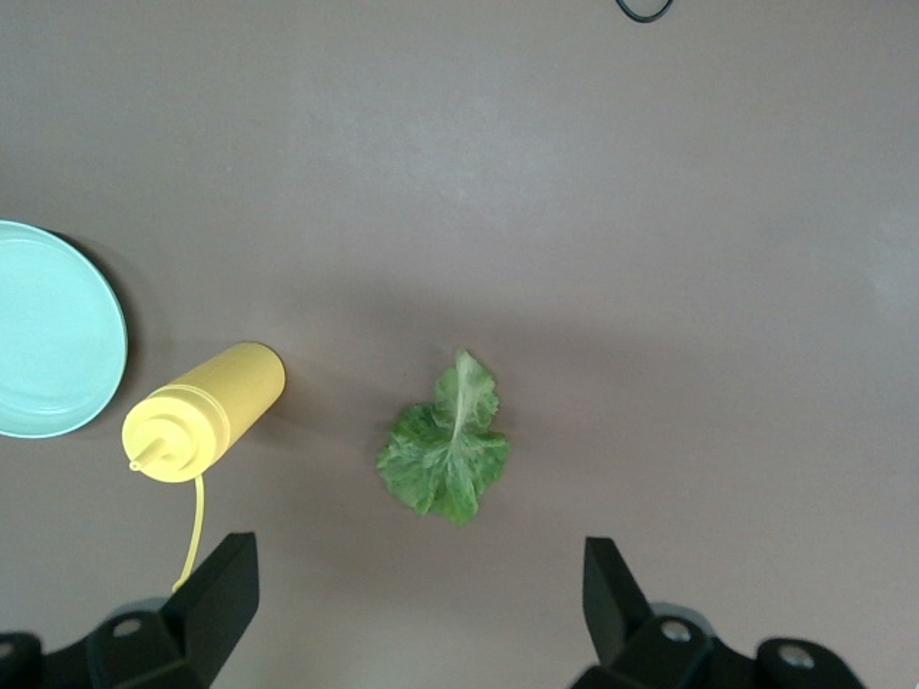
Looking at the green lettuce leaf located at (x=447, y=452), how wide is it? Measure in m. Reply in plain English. The green lettuce leaf located at (x=447, y=452) is approximately 0.14 m in width.
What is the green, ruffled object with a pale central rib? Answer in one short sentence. It is a lettuce leaf.
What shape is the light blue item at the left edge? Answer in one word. Round
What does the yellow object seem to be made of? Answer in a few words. Smooth yellow plastic
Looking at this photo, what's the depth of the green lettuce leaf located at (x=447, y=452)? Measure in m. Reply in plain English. The range from the camera to the green lettuce leaf located at (x=447, y=452) is 0.52 m.
